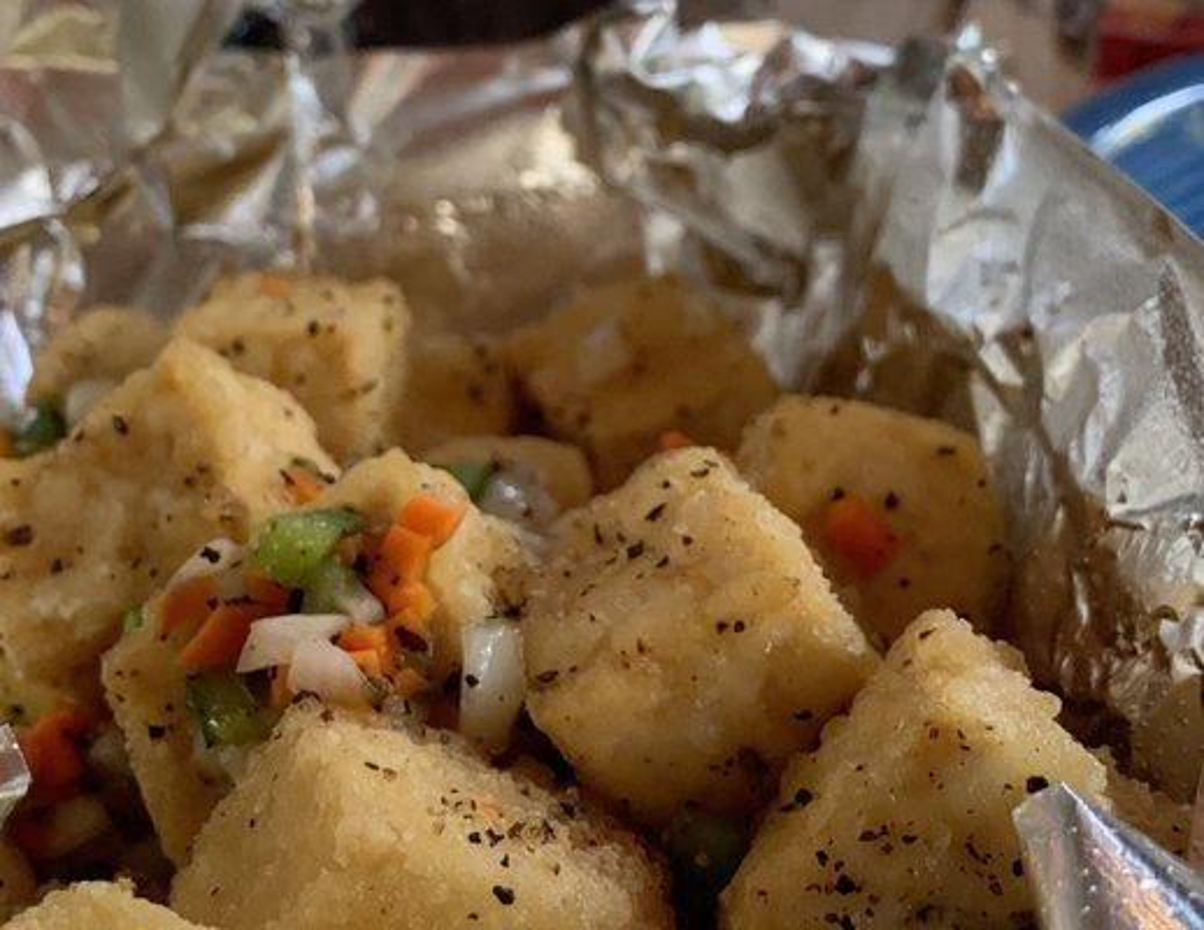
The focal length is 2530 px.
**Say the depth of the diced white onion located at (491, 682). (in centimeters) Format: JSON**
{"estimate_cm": 17.6}

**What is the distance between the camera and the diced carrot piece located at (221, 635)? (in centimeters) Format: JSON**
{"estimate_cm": 17.8}

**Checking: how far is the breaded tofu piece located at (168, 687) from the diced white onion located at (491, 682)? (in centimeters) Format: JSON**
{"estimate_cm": 2.3}

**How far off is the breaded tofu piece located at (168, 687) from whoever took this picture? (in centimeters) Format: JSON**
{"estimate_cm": 18.0}

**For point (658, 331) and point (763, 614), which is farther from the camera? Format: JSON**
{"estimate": "point (658, 331)"}

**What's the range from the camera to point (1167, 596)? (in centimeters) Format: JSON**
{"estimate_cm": 18.1}

